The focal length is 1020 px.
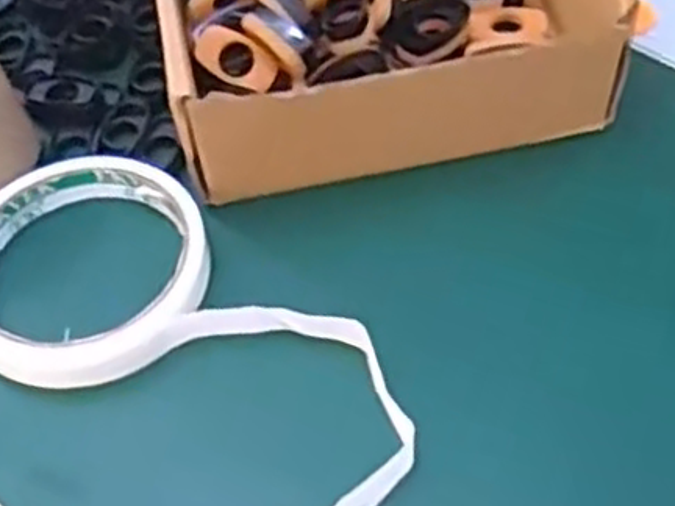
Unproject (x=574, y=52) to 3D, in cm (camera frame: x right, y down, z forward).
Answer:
(8.4, -7.1, 36.2)

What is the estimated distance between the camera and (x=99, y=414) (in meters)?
0.346

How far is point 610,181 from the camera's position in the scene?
38.7cm

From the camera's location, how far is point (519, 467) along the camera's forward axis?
0.357 m

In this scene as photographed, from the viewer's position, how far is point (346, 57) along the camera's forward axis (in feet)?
1.308

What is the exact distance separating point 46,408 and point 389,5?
208 millimetres

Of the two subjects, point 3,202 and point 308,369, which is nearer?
point 308,369

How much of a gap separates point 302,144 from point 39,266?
11.3cm

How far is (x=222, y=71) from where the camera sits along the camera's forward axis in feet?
1.321

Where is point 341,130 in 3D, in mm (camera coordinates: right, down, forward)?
(1, -44, 371)

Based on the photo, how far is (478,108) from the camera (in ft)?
1.231

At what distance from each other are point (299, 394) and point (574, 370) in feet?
0.328

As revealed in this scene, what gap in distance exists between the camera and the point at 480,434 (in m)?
0.365

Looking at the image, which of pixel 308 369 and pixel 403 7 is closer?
pixel 308 369

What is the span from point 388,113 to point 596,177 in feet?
0.282

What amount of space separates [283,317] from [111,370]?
0.061m

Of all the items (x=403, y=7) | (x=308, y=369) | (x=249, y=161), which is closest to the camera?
(x=308, y=369)

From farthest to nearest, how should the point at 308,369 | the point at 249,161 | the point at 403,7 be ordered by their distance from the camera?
the point at 403,7 > the point at 249,161 > the point at 308,369

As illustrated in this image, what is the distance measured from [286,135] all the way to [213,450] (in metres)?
0.115

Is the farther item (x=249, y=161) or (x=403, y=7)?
(x=403, y=7)

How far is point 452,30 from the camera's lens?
16.13 inches

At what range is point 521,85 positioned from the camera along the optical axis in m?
0.369

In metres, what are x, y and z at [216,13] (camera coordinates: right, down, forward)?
(-0.049, -0.096, 0.414)
